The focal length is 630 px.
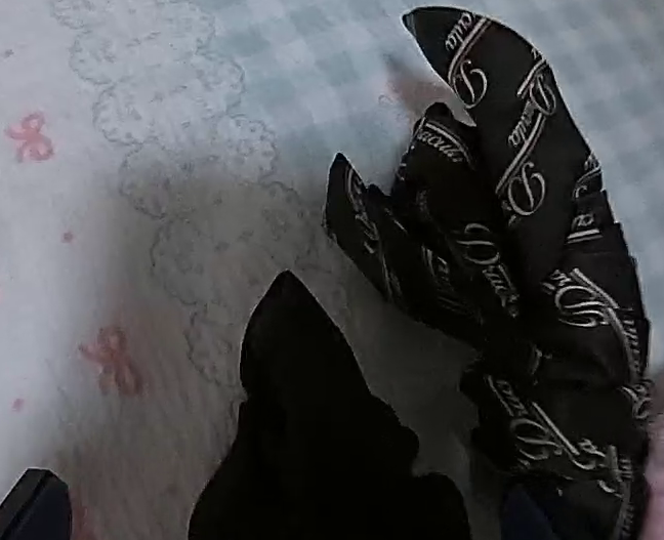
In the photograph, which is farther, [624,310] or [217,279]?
[217,279]

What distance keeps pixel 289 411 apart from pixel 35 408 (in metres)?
0.060

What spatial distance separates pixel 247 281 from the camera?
0.485 ft

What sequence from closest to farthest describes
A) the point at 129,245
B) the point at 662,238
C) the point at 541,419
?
the point at 541,419 → the point at 129,245 → the point at 662,238

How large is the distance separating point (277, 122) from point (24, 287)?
77 millimetres

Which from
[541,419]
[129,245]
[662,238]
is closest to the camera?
[541,419]

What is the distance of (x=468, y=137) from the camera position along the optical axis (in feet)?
0.462

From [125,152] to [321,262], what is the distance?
0.057 meters

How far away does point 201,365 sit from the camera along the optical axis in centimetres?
13.9

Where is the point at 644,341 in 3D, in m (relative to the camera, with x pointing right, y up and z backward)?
(0.069, -0.015, -0.126)

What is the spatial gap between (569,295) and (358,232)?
4.7cm

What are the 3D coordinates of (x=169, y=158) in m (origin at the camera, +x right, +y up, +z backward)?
(-0.041, 0.029, -0.154)

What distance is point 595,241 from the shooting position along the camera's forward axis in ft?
0.416

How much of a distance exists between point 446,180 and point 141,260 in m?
0.073

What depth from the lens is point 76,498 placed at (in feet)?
0.409

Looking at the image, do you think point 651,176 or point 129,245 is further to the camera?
point 651,176

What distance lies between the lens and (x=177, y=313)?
142mm

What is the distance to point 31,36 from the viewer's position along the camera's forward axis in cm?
15.9

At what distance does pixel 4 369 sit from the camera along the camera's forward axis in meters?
0.130

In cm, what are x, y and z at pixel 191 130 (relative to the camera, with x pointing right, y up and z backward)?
(-3.6, 3.6, -15.8)

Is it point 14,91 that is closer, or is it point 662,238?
point 14,91

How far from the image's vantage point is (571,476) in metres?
0.113

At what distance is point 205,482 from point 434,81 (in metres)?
0.125
